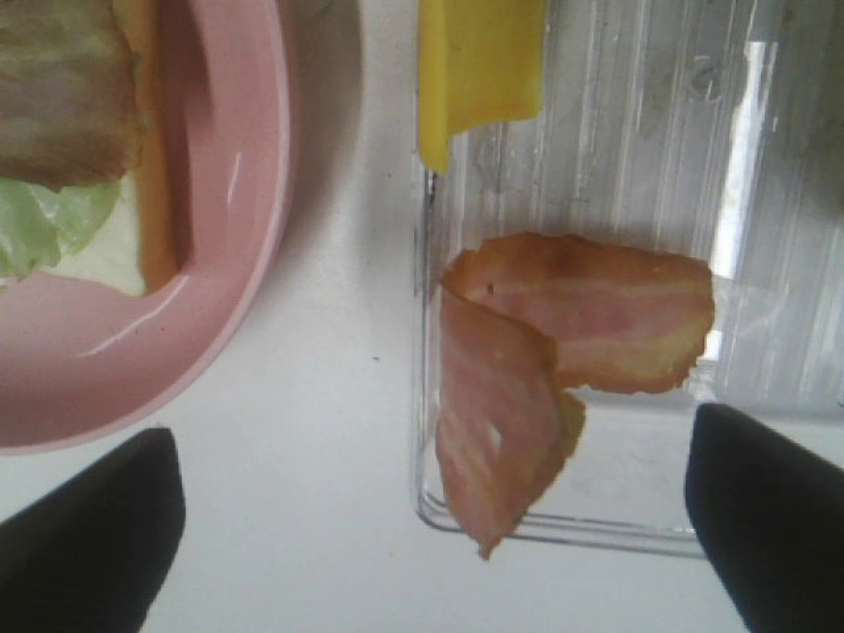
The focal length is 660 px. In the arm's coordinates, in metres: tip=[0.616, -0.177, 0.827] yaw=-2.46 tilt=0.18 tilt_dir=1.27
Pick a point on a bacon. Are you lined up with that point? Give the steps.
Bacon: pixel (508, 429)
Spot straight below the gripper: (435, 393)
Offset right in the image ≈ 0.015 m
Offset up in the image ≈ 0.004 m
Image right, in the arm's axes = (cos(yaw), sin(yaw)) = (cos(-2.46), sin(-2.46)) = (-0.777, -0.630)
Image up, in the arm's axes = (-sin(yaw), cos(yaw)) = (0.630, -0.777)
Move = offset right · image right + offset up · image up = 0.015 · (-0.777, -0.630) + 0.004 · (0.630, -0.777) = (-0.009, -0.013) m
New position = tip + move = (0.616, -0.177) + (-0.009, -0.013) = (0.607, -0.190) m
Length of the move = √((-0.009)² + (-0.013)²) = 0.016 m
Lined up (within 0.02 m)? 0.016 < 0.02, so yes
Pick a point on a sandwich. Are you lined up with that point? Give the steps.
Sandwich: pixel (86, 205)
Spot straight below the gripper: (435, 393)
Offset right in the image ≈ -0.090 m
Offset up in the image ≈ 0.028 m
Image right, in the arm's axes = (cos(yaw), sin(yaw)) = (cos(-2.46), sin(-2.46)) = (-0.777, -0.630)
Image up, in the arm's axes = (-sin(yaw), cos(yaw)) = (0.630, -0.777)
Move = offset right · image right + offset up · image up = -0.090 · (-0.777, -0.630) + 0.028 · (0.630, -0.777) = (0.088, 0.035) m
New position = tip + move = (0.616, -0.177) + (0.088, 0.035) = (0.704, -0.142) m
Length of the move = √(0.088² + 0.035²) = 0.095 m
Lined up (within 0.02 m)? 0.095 ≥ 0.02, so no
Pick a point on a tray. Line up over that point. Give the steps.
Tray: pixel (687, 135)
Spot straight below the gripper: (435, 393)
Offset right in the image ≈ 0.057 m
Offset up in the image ≈ 0.043 m
Image right, in the arm's axes = (cos(yaw), sin(yaw)) = (cos(-2.46), sin(-2.46)) = (-0.777, -0.630)
Image up, in the arm's axes = (-sin(yaw), cos(yaw)) = (0.630, -0.777)
Move = offset right · image right + offset up · image up = 0.057 · (-0.777, -0.630) + 0.043 · (0.630, -0.777) = (-0.017, -0.069) m
New position = tip + move = (0.616, -0.177) + (-0.017, -0.069) = (0.599, -0.246) m
Length of the move = √((-0.017)² + (-0.069)²) = 0.071 m
Lined up already (within 0.02 m)? 0.071 ≥ 0.02, so no
